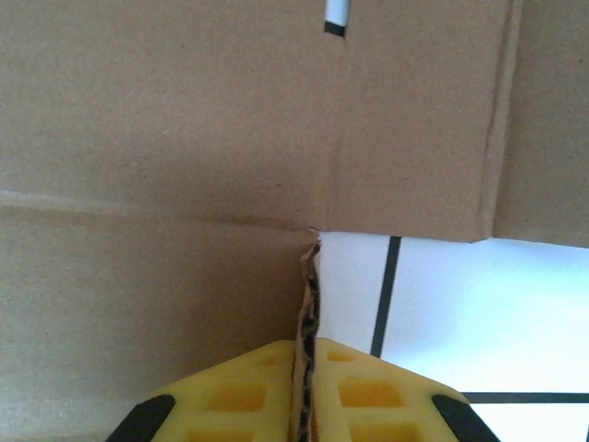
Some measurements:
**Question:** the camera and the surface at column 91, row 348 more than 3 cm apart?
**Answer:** Yes.

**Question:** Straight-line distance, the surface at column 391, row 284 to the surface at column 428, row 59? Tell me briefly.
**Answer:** Roughly 6.7 cm in a straight line.

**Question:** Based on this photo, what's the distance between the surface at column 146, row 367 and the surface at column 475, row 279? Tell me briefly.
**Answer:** Just about 10.0 cm.

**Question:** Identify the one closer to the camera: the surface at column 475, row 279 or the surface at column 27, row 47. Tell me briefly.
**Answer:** Should be the surface at column 27, row 47.

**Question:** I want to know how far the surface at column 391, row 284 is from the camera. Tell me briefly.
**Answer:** It's roughly 10.7 cm from the lens.

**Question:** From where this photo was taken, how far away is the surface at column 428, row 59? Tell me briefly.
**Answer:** 10.5 cm or so.

